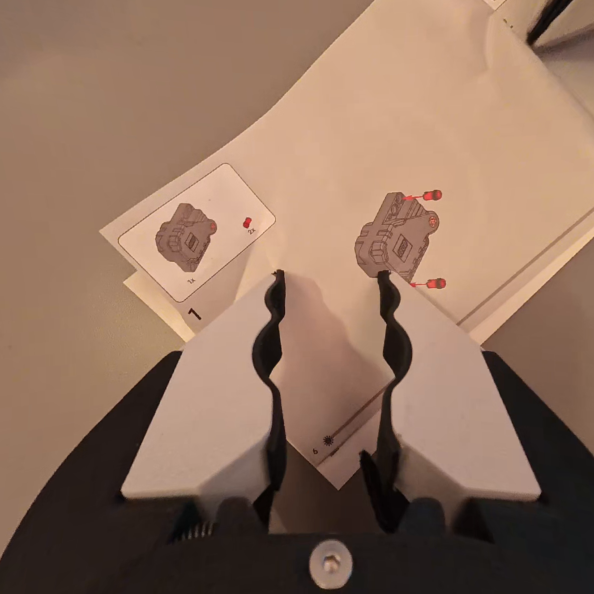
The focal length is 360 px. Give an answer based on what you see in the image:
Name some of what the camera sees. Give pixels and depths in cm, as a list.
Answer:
- lego instruction booklet (392, 126): 15.7 cm
- grey tabletop (44, 70): 17.6 cm

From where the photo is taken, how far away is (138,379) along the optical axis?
0.158 m

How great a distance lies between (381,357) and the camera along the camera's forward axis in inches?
5.83

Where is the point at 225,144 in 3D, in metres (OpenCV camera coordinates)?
(-0.030, -0.065, 0.164)

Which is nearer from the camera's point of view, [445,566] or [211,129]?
[445,566]

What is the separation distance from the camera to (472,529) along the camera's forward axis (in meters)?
0.056

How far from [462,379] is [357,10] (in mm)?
168

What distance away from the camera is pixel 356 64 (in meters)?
0.161

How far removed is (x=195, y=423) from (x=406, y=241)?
0.113 meters

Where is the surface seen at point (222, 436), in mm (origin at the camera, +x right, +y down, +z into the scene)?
(-14, 28, 72)

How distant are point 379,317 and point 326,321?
0.89 inches

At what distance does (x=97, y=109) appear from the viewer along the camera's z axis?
0.172 metres

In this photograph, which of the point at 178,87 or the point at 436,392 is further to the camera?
the point at 178,87

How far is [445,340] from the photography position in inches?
3.63

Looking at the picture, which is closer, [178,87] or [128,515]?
[128,515]

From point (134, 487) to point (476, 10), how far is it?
0.212 meters

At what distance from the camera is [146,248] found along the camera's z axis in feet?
0.537

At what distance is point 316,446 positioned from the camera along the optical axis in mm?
148
